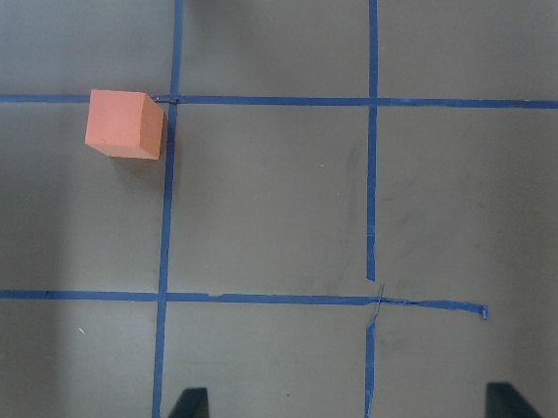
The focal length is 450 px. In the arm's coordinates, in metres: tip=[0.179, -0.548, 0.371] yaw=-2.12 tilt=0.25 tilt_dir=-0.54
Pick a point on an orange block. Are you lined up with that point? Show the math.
Orange block: pixel (124, 125)
Going straight down, the gripper lands at: (325, 330)
Error right in the picture ~ -0.213 m
Error up in the picture ~ 0.225 m
Picture right, in the arm's axes = (cos(yaw), sin(yaw)) = (cos(-2.12), sin(-2.12)) = (-0.522, -0.853)
Picture up, in the arm's axes = (-sin(yaw), cos(yaw)) = (0.853, -0.522)
Move = error right * picture right + error up * picture up = -0.213 * (-0.522, -0.853) + 0.225 * (0.853, -0.522) = (0.303, 0.064) m
Target = tip + move = (0.179, -0.548) + (0.303, 0.064) = (0.482, -0.484) m
Length of the move = sqrt(0.303**2 + 0.064**2) = 0.310 m
Lined up (within 0.02 m)? 0.310 >= 0.02, so no
